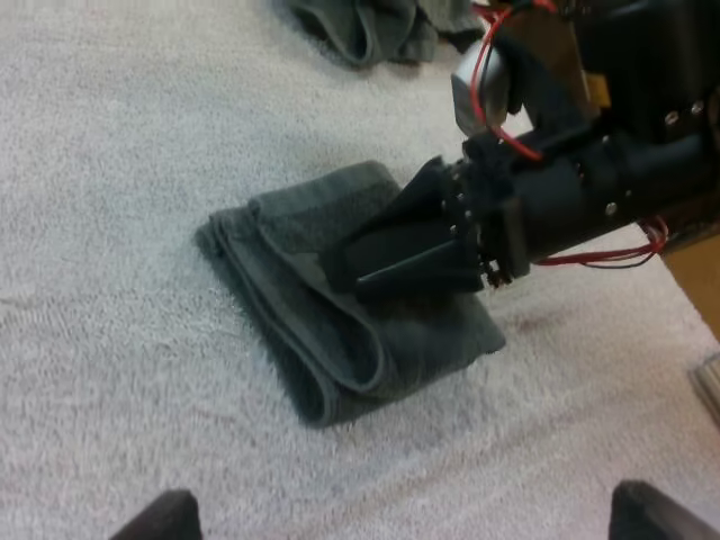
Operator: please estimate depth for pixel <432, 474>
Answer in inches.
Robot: 14.4
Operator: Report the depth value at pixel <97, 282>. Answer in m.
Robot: 0.317
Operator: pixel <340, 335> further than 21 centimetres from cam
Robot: Yes
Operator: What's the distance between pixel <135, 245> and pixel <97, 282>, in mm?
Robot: 30
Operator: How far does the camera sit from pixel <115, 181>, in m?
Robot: 0.351
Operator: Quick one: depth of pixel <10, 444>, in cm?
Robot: 26.4
